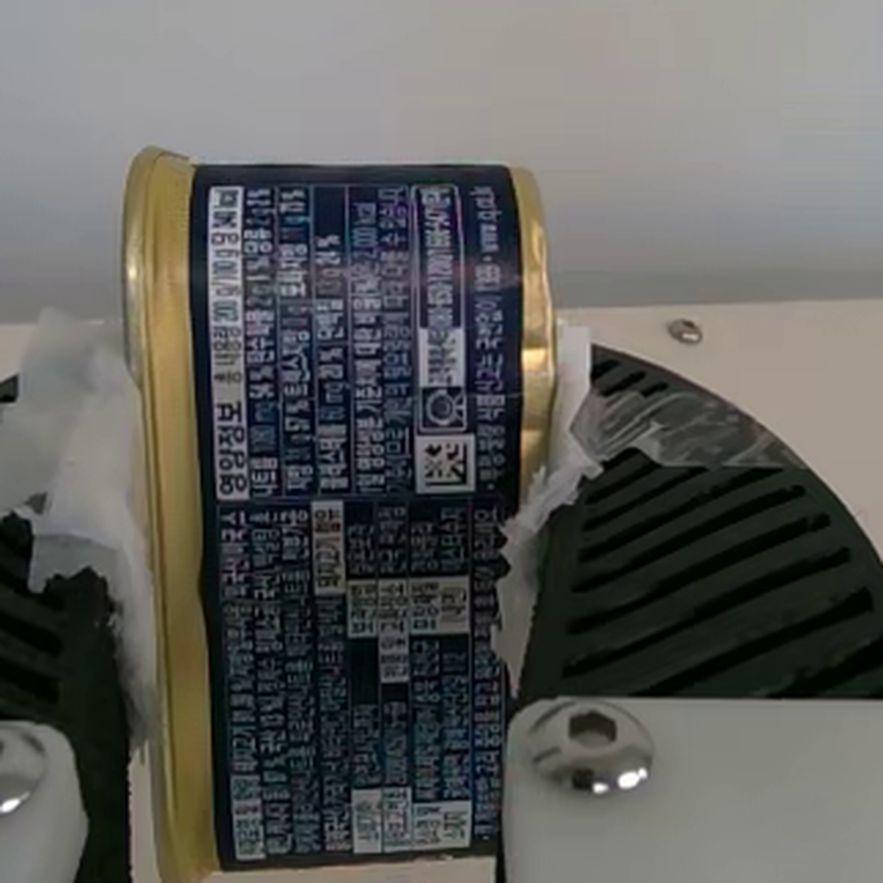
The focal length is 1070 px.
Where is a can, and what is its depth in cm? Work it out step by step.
Pixel: (341, 322)
Endpoints: (330, 169), (369, 862)
Apparent span = sqrt((369 - 330)**2 + (862 - 169)**2) = 694 px
True span ~ 7.8 cm
Distance = focal length * true span / apparent span = 1070 * 7.8 / 694 = 12.0 cm
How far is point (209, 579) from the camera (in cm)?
11.4
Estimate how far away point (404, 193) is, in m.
0.113
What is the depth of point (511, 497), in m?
0.115
